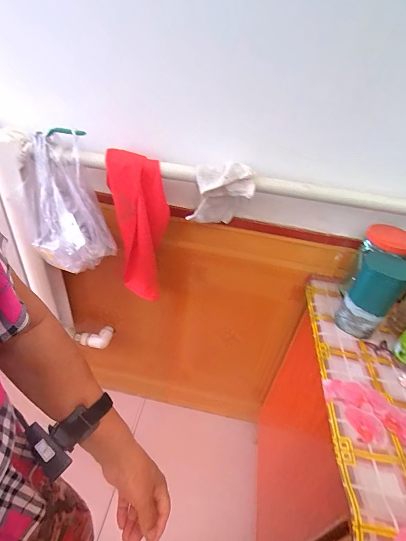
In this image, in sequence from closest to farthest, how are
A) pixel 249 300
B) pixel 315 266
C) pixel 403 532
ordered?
pixel 403 532
pixel 315 266
pixel 249 300

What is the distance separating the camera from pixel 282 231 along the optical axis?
28.05 inches

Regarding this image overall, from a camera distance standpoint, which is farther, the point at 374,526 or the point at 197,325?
the point at 197,325

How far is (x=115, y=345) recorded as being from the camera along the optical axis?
42.63 inches

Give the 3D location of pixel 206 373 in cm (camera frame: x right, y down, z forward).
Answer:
(1.4, 38.5, 110.8)

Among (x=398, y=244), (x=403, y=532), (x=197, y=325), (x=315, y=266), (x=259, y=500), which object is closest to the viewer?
(x=403, y=532)

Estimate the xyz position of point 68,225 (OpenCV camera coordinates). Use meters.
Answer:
(-0.280, -0.094, 0.619)

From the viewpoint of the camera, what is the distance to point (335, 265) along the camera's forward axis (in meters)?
0.744

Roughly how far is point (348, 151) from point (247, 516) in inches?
48.42

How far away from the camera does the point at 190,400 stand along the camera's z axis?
121.9cm

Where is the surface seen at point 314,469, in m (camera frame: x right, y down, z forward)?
(0.374, 0.671, 1.001)

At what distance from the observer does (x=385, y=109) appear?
54.4 centimetres

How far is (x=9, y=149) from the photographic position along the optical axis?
625mm

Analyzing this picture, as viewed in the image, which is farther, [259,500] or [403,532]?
[259,500]

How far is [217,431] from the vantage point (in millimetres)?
1271

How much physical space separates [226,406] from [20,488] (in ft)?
3.042

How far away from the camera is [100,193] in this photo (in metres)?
0.709

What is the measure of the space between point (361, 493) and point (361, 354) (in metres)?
0.247

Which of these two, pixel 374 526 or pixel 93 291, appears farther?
pixel 93 291

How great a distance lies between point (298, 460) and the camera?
1040 millimetres

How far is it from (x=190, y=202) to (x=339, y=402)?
0.486m

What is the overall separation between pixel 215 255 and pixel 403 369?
0.464m

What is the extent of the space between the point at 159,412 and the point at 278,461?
0.552m
